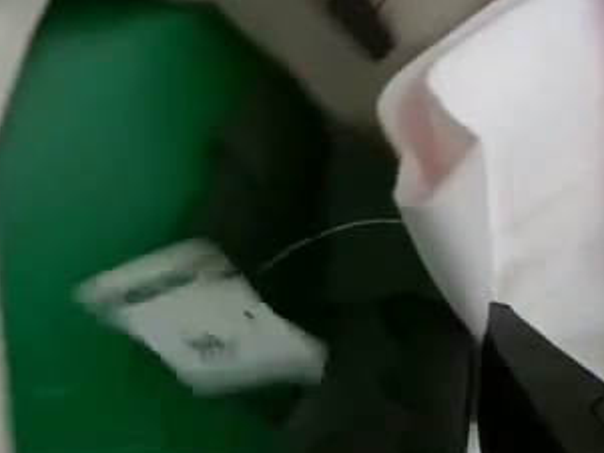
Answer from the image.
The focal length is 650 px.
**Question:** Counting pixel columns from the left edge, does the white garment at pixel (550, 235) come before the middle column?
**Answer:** no

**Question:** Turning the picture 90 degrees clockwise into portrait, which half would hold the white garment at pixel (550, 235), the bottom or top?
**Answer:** bottom

